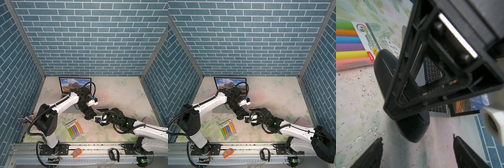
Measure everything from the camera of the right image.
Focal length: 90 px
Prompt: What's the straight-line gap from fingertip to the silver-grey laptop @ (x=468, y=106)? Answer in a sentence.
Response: From the fingertips, the distance to the silver-grey laptop @ (x=468, y=106) comes to 29.4 cm.

